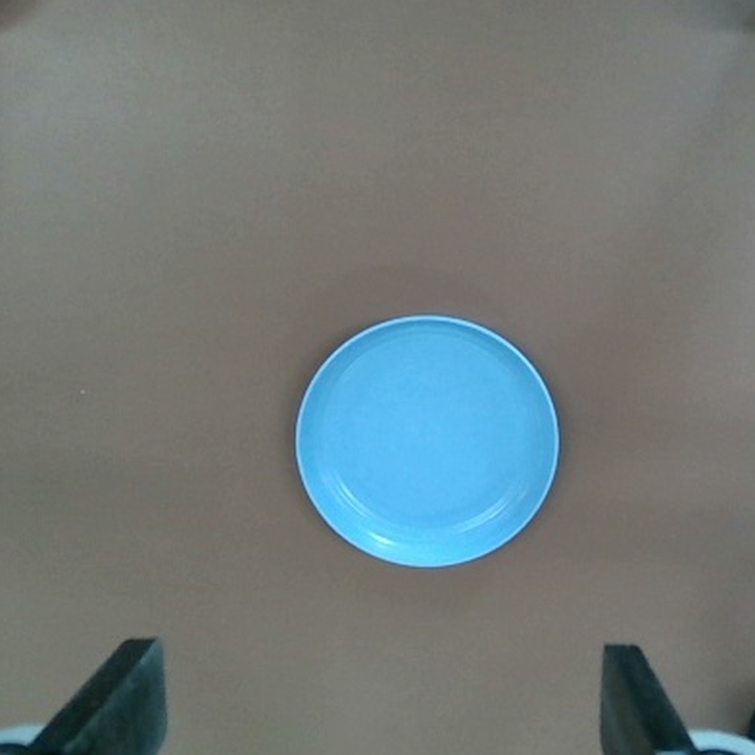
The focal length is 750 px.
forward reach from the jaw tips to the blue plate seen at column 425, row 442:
418 mm
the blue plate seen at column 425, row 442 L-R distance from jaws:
right: 4 mm
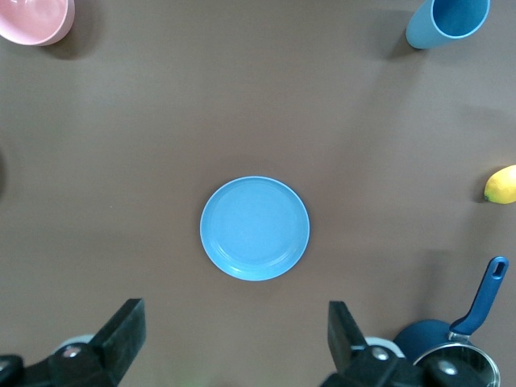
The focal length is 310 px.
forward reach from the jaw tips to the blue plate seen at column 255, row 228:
419 mm
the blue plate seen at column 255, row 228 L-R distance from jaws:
right: 6 mm
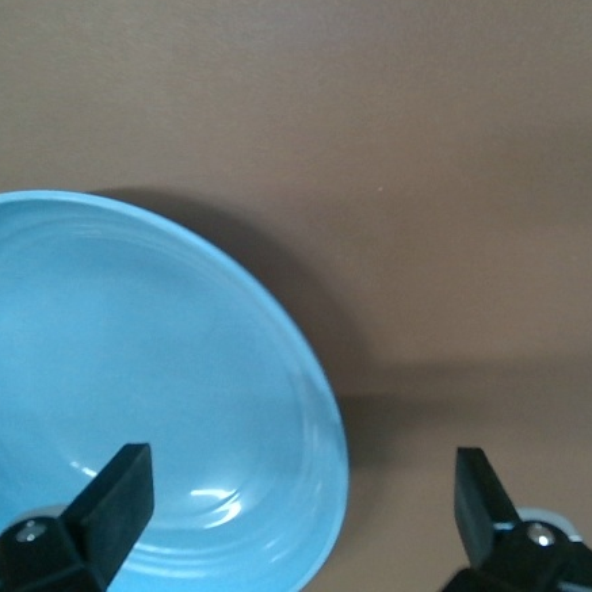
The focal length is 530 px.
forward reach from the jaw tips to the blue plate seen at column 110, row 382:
58 mm
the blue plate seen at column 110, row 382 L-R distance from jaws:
left: 87 mm
